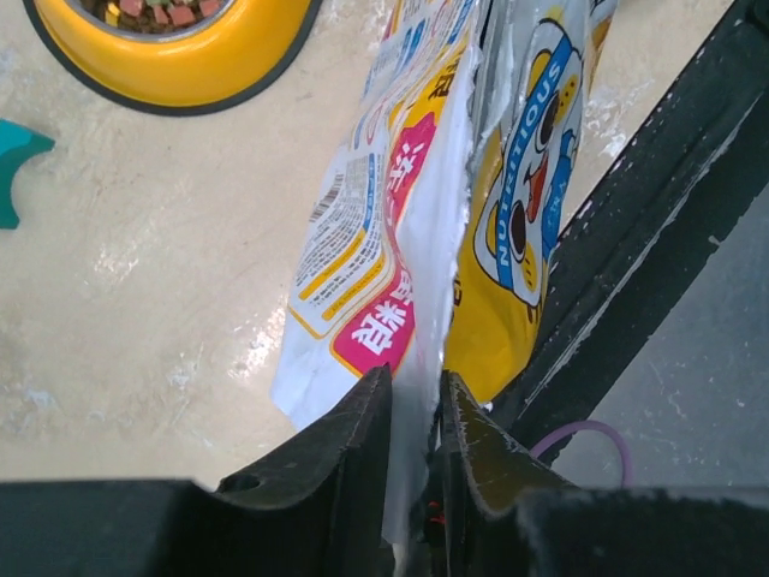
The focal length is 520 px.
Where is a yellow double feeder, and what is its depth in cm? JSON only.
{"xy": [185, 72], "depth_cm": 36.2}
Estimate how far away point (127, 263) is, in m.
0.40
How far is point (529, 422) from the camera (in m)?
0.42
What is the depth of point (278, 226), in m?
0.40
